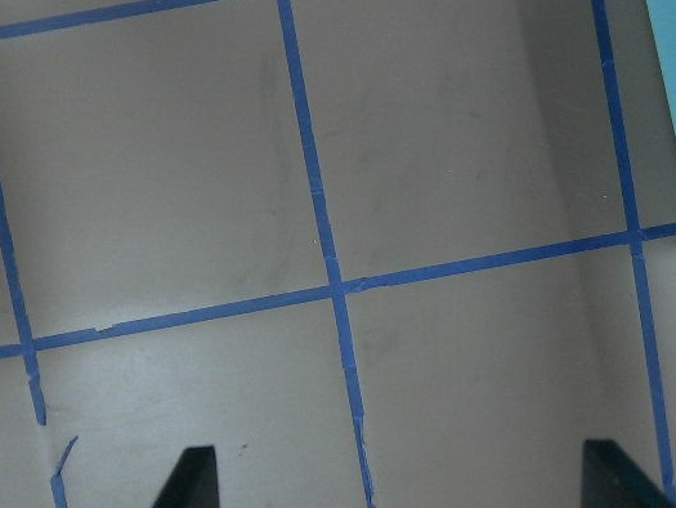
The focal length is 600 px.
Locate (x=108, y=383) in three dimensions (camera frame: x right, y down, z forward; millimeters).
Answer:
(-181, 102, 480)

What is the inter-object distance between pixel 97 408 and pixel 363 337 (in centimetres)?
21.9

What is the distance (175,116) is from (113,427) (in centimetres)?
25.0

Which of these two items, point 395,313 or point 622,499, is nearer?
point 622,499

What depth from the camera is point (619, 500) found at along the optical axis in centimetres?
12.4

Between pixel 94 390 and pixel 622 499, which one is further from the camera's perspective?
pixel 94 390

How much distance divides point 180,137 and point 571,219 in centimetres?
31.1

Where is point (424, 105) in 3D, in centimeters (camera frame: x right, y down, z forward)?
(6.7, -11.5, 46.0)

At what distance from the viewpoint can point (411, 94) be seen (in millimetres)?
459

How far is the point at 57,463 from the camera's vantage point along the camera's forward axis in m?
0.486

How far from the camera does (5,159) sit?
0.465 metres

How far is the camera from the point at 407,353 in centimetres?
47.7

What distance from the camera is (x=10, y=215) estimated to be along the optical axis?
46.9 centimetres

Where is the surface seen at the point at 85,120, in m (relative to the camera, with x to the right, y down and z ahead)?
(-0.194, -0.103, 0.462)

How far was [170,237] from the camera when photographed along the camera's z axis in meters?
0.470

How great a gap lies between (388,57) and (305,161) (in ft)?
0.335

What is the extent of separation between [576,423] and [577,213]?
0.555 ft

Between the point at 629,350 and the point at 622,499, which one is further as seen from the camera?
the point at 629,350

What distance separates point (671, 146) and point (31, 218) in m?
0.503

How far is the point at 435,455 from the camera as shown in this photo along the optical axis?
0.484 metres

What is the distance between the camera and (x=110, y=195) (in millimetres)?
467
